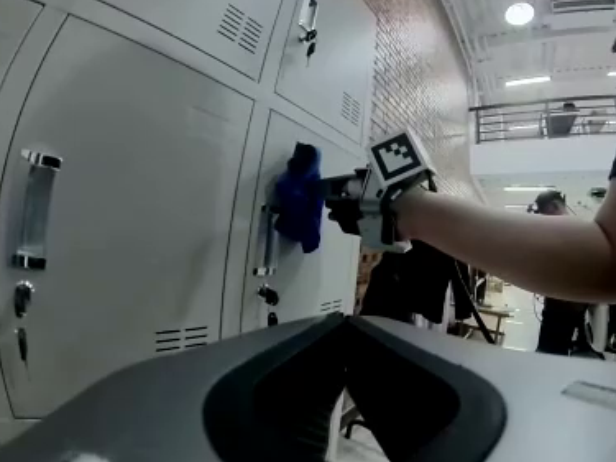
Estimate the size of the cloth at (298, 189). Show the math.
Real size ≈ 15.2 cm
Edge pixels: (298, 143), (298, 242)
Apparent size = 242 - 143 = 99 px
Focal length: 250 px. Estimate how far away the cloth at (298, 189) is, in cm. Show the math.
Depth = focal length * real size / apparent size = 250 * 15.2 / 99 = 38.4 cm
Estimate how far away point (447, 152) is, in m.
3.11
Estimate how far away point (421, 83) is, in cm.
239.4
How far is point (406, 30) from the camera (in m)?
2.15
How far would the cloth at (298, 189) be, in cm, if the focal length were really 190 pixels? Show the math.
Depth = focal length * real size / apparent size = 190 * 15.2 / 99 = 29.2 cm
